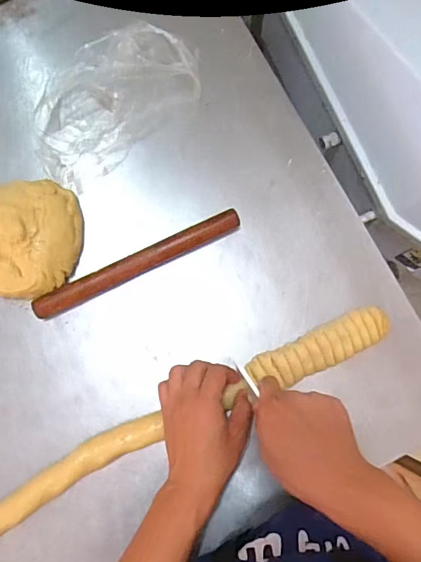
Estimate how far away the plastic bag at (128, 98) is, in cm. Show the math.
Edges: (44, 172), (196, 53)
Physical size ≈ 25.0 cm
Apparent size = √((196 - 44)² + (172 - 53)²) = 193 px
Focal length ≈ 450 px
Depth = focal length · physical size / apparent size = 450 · 25.0 / 193 = 58.3 cm
